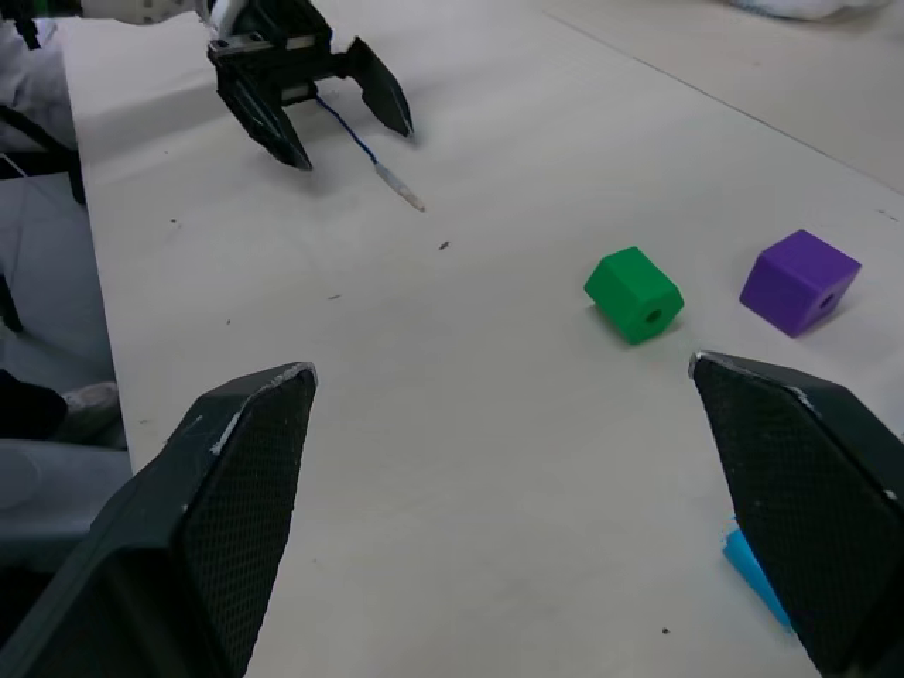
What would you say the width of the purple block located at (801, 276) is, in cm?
3.9 cm.
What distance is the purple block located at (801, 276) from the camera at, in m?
0.220 m.
